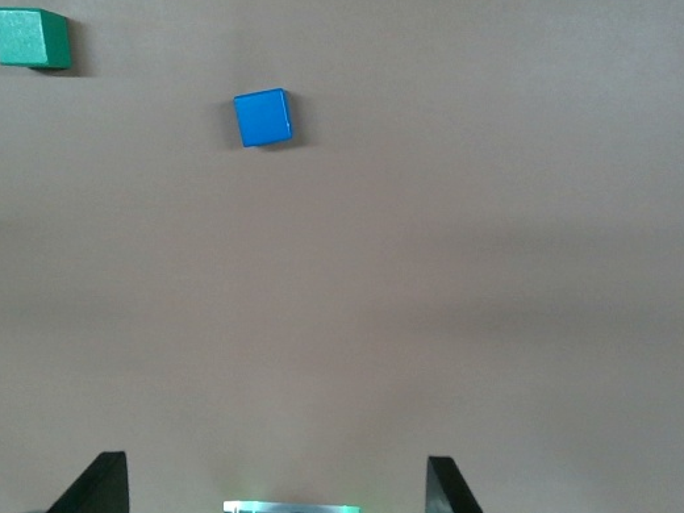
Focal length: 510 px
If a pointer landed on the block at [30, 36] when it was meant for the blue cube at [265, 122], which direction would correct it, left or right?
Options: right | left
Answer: right
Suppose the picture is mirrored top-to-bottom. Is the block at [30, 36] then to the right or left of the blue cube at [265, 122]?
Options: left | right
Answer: left
